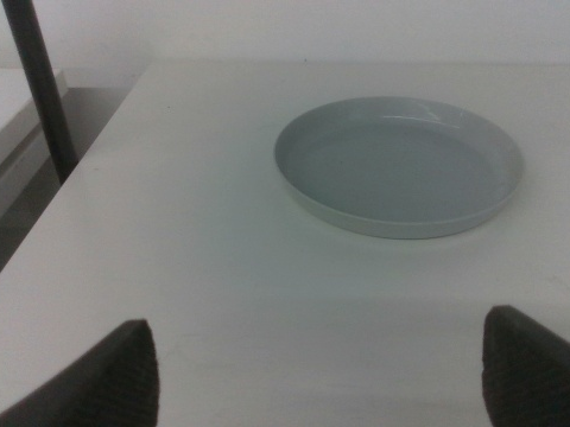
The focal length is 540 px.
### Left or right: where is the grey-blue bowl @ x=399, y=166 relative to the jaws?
right

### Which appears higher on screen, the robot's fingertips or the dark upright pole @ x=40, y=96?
the dark upright pole @ x=40, y=96

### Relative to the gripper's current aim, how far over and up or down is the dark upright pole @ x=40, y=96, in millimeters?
204 millimeters to the left; 2 millimeters up

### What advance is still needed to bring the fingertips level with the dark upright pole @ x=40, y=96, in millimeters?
about 314 millimeters

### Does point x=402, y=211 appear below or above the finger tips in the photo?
above

